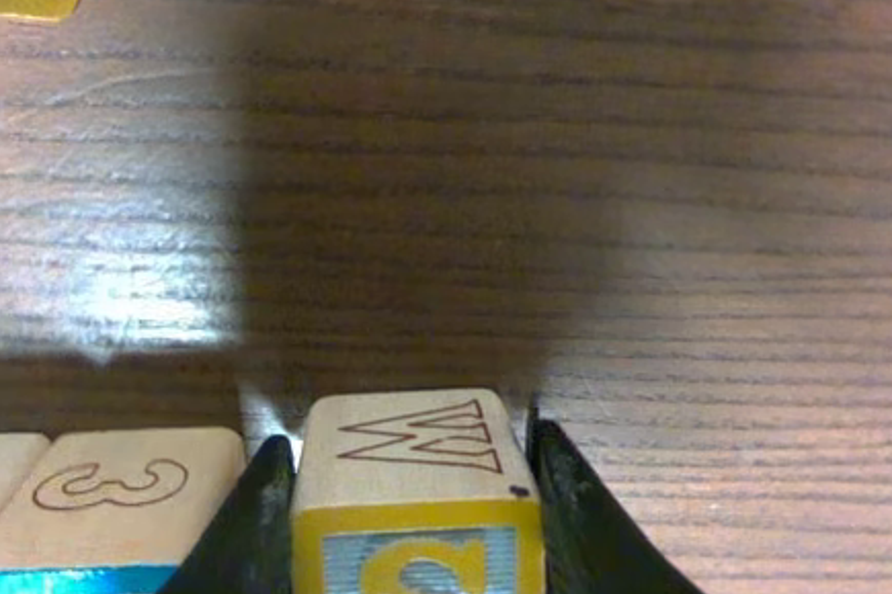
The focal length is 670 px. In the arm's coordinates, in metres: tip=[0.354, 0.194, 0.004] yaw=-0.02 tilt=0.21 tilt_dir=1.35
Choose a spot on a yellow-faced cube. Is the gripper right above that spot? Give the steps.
Yellow-faced cube: at (417, 527)
Spot straight below the gripper: (394, 492)
Gap right in the picture: about 0.003 m
Gap up in the picture: about 0.006 m, ignoring height (the point only appears below the landing spot because of the viewpoint)
Picture right, in the arm's axes = (cos(yaw), sin(yaw)) = (cos(-0.02), sin(-0.02)) = (1.000, -0.020)
Picture up, in the arm's axes = (-sin(yaw), cos(yaw)) = (0.020, 1.000)
Move = gap right * picture right + gap up * picture up = 0.003 * (1.000, -0.020) + 0.006 * (0.020, 1.000) = (0.003, 0.006) m
Goal = tip + move = (0.354, 0.194) + (0.003, 0.006) = (0.357, 0.200) m
Length of the move = sqrt(0.003^2 + 0.006^2) = 0.007 m
Lined up (within 0.02 m)? 0.007 < 0.02, so yes
